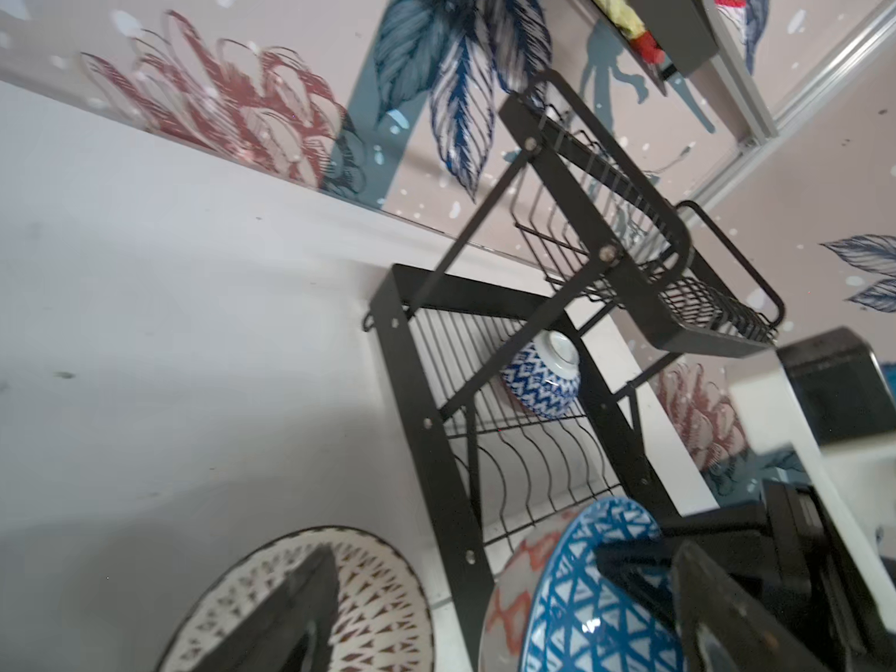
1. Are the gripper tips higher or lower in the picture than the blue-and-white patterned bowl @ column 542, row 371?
Lower
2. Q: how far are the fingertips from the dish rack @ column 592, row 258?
About 16.3 cm
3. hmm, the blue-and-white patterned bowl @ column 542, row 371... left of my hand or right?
Right
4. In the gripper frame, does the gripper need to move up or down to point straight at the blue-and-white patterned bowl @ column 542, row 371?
Down
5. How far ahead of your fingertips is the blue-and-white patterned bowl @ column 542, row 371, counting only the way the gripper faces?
About 31.7 cm
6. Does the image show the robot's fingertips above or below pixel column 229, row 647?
Above
